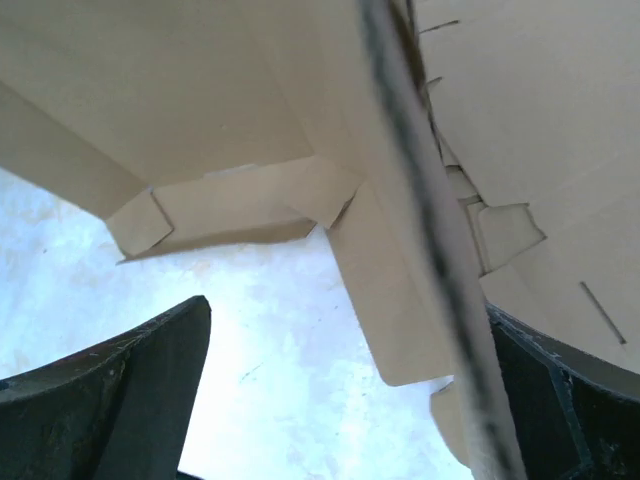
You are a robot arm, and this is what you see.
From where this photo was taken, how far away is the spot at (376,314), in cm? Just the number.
36.2
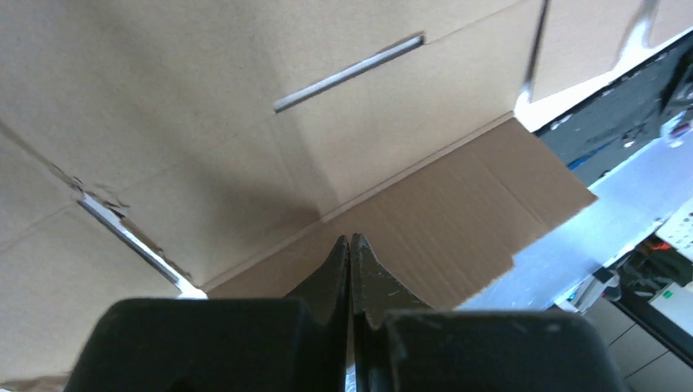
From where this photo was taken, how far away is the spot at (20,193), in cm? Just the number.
9.3
